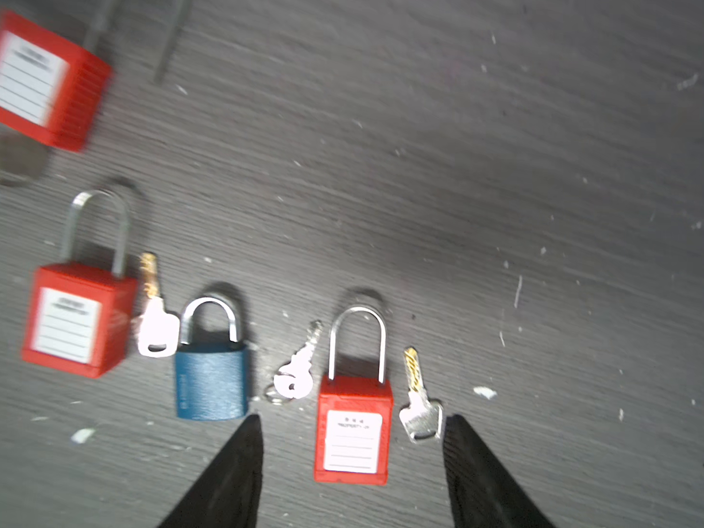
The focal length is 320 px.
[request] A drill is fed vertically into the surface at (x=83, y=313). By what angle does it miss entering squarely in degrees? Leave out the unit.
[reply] 1
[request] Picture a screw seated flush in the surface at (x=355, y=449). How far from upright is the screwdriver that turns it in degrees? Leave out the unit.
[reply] 0
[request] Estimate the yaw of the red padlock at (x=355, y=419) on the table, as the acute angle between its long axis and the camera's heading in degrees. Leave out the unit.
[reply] 5
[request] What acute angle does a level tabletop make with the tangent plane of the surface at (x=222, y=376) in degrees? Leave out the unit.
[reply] 6
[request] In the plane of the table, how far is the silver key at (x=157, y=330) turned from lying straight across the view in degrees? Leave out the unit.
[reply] 88
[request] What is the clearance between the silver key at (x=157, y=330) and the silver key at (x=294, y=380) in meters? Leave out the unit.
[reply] 0.056
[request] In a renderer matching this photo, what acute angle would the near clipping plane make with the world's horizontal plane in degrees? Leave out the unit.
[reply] 9
